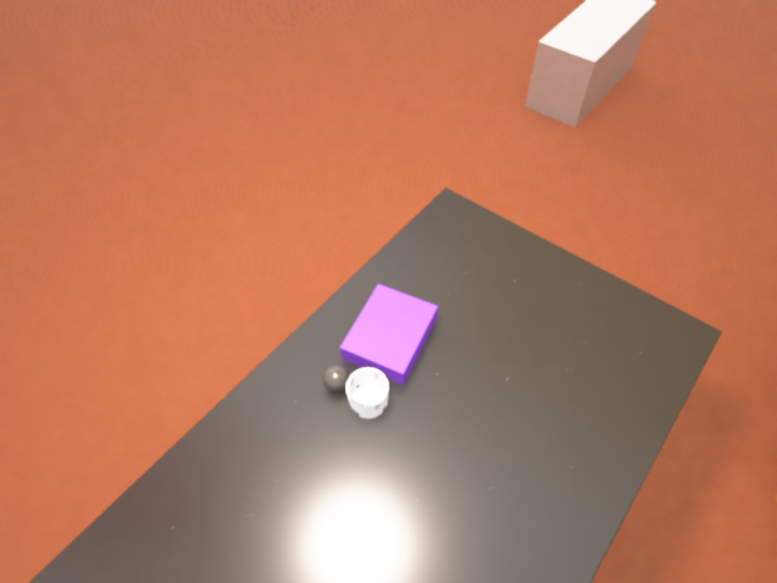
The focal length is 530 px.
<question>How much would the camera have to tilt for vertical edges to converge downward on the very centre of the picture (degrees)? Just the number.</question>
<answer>36</answer>
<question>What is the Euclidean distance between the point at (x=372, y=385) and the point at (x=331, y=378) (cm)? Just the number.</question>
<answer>9.6</answer>
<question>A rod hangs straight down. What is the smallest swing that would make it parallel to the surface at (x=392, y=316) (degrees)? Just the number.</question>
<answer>90</answer>
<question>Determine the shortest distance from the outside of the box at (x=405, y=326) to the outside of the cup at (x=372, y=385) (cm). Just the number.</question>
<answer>2.1</answer>
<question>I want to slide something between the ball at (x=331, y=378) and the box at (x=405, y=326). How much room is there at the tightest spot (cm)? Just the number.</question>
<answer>3.0</answer>
